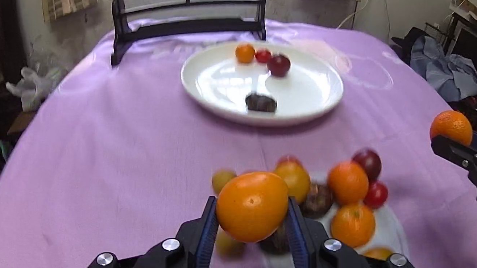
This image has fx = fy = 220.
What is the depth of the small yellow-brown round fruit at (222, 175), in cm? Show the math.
True span ≈ 2.4 cm
Endpoints: (212, 187), (229, 169)
Span in the image = √((229 − 212)² + (187 − 169)²) = 25 px
Depth = focal length × true span ÷ span in the image = 220 × 2.4 ÷ 25 = 21.1 cm
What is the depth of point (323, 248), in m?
0.072
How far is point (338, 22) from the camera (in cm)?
104.4
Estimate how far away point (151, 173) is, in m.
0.227
